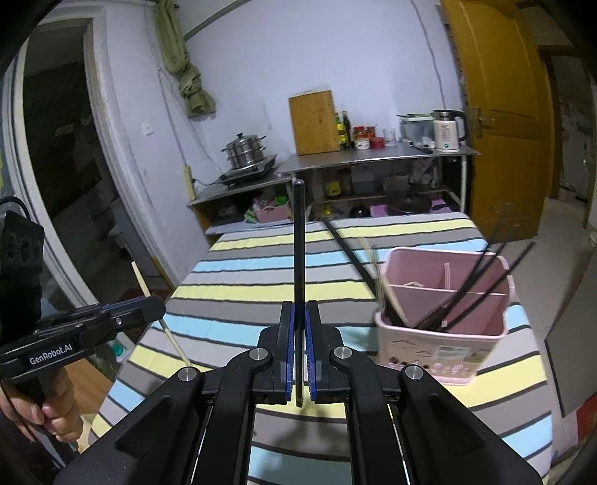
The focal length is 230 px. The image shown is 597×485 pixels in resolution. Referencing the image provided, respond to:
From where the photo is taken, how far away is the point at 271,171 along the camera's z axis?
1432 mm

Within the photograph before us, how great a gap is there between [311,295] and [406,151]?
112.4 centimetres

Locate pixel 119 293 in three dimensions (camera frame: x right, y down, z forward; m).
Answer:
(-1.930, 0.468, 1.913)

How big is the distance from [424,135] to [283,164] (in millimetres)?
922

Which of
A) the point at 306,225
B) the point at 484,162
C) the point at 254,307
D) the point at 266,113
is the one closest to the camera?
the point at 254,307

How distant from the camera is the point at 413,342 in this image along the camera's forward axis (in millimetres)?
198

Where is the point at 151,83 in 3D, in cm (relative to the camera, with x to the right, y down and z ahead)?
(-95.2, -109.4, 96.6)

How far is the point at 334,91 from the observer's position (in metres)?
1.278

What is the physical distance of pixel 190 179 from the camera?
1.380m

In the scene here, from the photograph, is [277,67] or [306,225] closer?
[306,225]

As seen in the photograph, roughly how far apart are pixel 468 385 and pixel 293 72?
1.778 meters

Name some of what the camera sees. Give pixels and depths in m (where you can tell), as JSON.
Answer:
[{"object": "black chopstick", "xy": [298, 246]}, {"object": "pink holder", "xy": [444, 335], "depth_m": 0.170}]

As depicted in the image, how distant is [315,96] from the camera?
1.289 m

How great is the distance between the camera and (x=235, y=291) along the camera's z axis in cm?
48.3

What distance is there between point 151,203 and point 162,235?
215 millimetres

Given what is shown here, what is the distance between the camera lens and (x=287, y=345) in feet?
0.272

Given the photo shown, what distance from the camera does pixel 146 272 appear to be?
1.918m

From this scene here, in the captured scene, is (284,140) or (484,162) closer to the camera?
(484,162)
